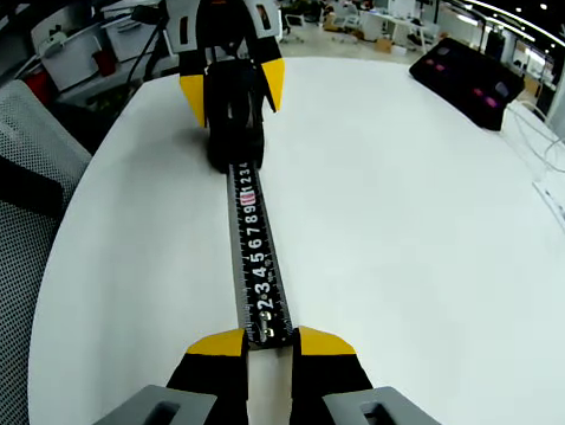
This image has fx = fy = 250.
**Question:** Estimate how far from the lens pixel column 319, row 224 is. In centimetres, please. Format: JSON
**Answer:** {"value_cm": 17}

**Question:** So how far away from us is pixel column 241, row 330 in this picture (centimetres)? Format: JSON
**Answer:** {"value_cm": 10}

**Question:** From where the camera is, is pixel column 329, row 191 the more distant one compared to pixel column 216, row 341? Format: JSON
**Answer:** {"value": true}

**Question:** how much farther is pixel column 111, row 33 compared to pixel column 377, row 233
In centimetres, please. Format: JSON
**Answer:** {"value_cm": 57}

